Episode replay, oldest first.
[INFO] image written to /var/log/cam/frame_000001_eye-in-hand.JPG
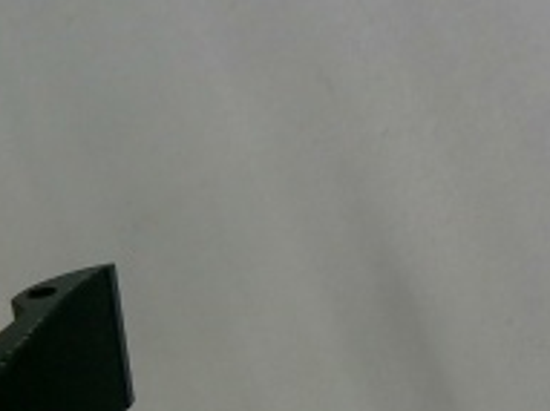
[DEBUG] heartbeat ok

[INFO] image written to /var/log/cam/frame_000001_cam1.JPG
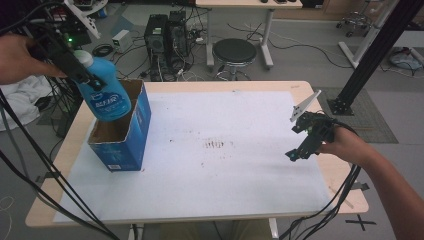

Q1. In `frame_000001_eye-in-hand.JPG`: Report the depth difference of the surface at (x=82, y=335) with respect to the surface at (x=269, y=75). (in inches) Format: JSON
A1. {"value_in": -6.5}

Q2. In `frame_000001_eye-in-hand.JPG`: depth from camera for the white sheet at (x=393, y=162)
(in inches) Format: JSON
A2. {"value_in": 9.5}

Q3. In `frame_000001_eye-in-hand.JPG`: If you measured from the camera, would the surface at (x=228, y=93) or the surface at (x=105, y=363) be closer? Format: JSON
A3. {"value": "surface at (x=105, y=363)"}

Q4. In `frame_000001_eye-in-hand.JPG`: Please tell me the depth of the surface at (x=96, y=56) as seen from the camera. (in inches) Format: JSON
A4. {"value_in": 10.5}

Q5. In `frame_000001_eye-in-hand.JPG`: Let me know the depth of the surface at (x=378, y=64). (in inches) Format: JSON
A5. {"value_in": 9.8}

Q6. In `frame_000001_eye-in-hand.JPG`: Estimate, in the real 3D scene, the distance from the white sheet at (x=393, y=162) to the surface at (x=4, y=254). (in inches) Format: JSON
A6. {"value_in": 6.1}

